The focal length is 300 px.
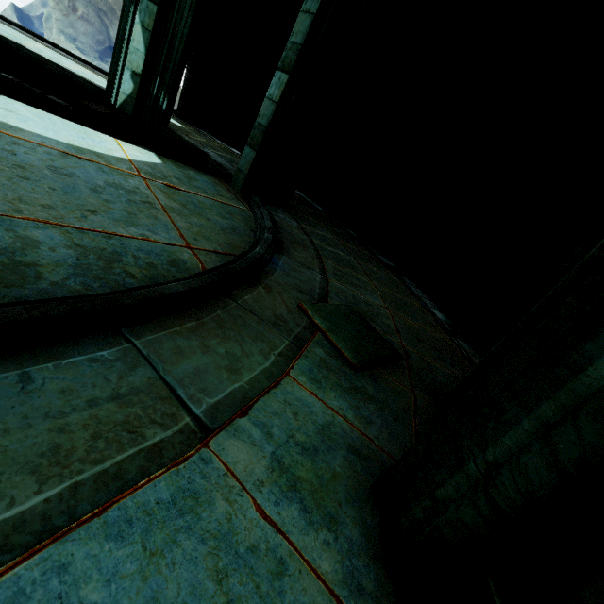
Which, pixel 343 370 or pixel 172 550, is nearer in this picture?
pixel 172 550

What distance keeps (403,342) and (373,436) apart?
168 cm

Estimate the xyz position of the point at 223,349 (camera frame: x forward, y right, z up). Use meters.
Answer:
(1.75, -0.46, -0.28)

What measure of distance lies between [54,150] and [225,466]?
3527 mm

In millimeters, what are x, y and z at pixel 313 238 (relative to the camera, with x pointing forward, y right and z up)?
(5156, 201, 1088)

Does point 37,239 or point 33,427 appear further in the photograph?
point 37,239

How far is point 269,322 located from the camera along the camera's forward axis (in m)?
2.24

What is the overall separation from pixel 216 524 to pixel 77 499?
1.41 feet

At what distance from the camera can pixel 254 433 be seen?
1.39 m

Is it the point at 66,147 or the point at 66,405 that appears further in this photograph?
the point at 66,147

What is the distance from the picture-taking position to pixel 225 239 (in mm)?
3314

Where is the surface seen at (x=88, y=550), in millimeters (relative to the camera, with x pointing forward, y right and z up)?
(825, -584, -679)

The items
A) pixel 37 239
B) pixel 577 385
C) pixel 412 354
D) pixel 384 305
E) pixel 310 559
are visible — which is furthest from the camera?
pixel 384 305

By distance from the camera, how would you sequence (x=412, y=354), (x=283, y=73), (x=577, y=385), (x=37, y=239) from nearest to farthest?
(x=577, y=385)
(x=37, y=239)
(x=412, y=354)
(x=283, y=73)

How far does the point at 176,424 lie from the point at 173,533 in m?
0.39

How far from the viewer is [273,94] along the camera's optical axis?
15.7 ft

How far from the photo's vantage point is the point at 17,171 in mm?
2340

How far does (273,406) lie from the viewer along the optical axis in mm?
1586

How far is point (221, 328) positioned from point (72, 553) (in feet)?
3.96

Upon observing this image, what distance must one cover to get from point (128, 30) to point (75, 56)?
4690 millimetres

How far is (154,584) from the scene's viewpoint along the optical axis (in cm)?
83

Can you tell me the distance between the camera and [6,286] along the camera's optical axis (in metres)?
1.45

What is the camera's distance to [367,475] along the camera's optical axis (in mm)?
1525
